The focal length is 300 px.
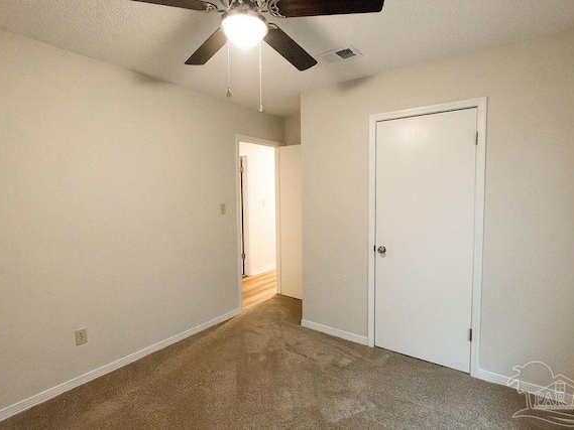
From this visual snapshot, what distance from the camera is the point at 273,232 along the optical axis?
216 inches

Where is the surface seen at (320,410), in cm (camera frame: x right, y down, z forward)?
(22, 126, 193)

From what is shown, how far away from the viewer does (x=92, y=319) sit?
235 cm

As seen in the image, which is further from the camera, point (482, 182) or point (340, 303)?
point (340, 303)

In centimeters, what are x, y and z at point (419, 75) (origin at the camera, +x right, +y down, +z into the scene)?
(105, -111, 234)

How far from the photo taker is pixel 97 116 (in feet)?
7.64

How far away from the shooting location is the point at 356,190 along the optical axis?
272 centimetres

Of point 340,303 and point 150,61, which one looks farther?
point 340,303

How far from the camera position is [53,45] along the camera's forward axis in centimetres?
210

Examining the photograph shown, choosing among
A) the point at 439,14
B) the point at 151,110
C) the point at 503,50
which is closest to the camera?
the point at 439,14

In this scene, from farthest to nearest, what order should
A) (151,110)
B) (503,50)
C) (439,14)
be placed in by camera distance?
(151,110)
(503,50)
(439,14)

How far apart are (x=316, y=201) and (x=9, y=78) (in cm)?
239

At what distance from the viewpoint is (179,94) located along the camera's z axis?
285cm

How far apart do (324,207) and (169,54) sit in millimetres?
1788

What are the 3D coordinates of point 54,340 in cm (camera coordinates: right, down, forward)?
(-161, 88, 216)

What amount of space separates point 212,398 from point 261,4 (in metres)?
2.34

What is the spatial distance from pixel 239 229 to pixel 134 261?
120cm

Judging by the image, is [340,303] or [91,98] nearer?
[91,98]

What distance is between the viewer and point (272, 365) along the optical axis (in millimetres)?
2463

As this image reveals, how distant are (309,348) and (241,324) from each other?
2.87 feet

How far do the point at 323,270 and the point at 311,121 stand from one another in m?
1.48

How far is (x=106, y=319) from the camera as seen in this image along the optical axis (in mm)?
2425

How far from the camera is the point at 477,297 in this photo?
2.17 meters
